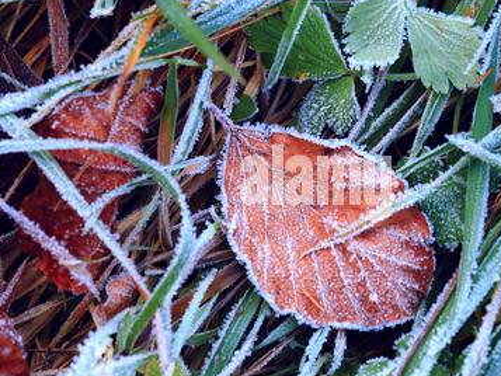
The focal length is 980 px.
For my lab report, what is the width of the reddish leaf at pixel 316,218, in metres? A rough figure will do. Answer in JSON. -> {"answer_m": 0.05}
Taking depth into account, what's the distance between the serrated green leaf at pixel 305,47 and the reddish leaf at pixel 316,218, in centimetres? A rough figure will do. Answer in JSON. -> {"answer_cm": 5}
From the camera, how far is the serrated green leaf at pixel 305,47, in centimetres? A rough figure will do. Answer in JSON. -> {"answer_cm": 28}
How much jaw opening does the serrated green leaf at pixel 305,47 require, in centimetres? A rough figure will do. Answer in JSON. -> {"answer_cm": 2}
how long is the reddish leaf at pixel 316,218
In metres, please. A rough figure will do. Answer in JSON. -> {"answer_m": 0.07}
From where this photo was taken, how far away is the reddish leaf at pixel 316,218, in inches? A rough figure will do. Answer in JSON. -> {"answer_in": 11}
